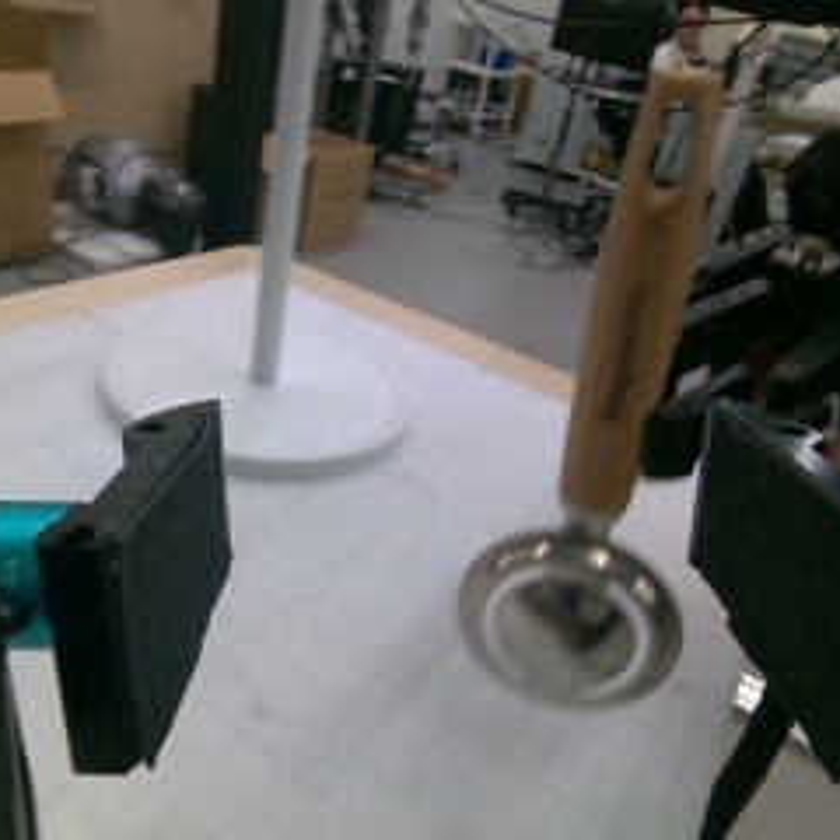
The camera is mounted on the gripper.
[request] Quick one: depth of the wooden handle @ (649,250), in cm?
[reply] Approximately 18.7 cm.
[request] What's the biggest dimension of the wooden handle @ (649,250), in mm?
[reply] Approximately 117 mm.
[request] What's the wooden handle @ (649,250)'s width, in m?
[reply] Approximately 0.023 m.
